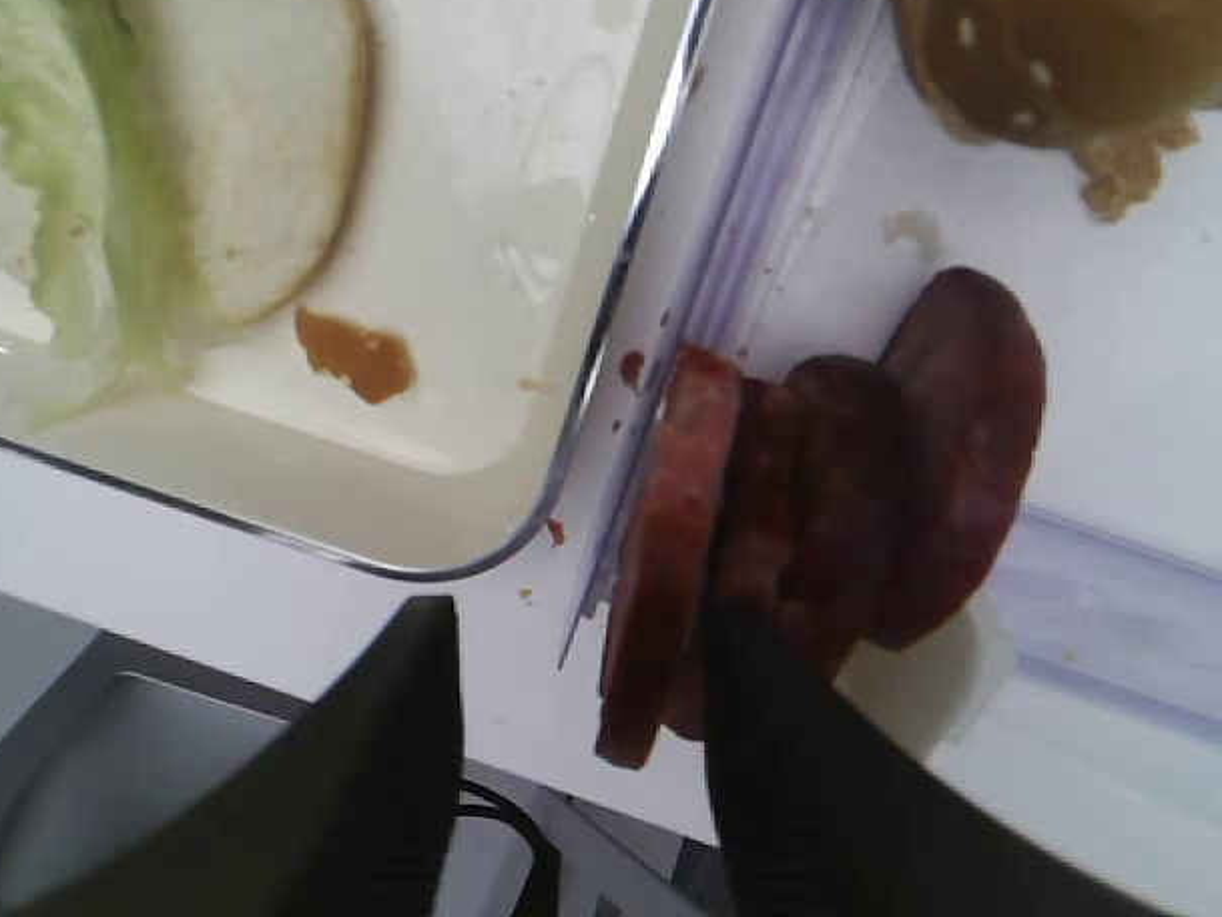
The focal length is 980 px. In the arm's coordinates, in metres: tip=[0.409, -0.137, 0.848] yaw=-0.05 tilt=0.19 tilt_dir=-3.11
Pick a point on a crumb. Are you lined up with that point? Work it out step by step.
Crumb: at (631, 366)
Going straight down, the gripper lands at: (595, 636)
Offset right in the image ≈ -0.006 m, ignoring height (the point only appears right of the landing spot because of the viewpoint)
Offset up in the image ≈ 0.010 m
Image right, in the arm's axes = (cos(yaw), sin(yaw)) = (cos(-0.05), sin(-0.05)) = (0.999, -0.050)
Image up, in the arm's axes = (-sin(yaw), cos(yaw)) = (0.050, 0.999)
Move = offset right × image right + offset up × image up = -0.006 × (0.999, -0.050) + 0.010 × (0.050, 0.999) = (-0.005, 0.010) m
Goal = tip + move = (0.409, -0.137) + (-0.005, 0.010) = (0.404, -0.127) m
Length of the move = √((-0.005)² + 0.010²) = 0.011 m
Lined up (within 0.02 m)? 0.011 < 0.02, so yes
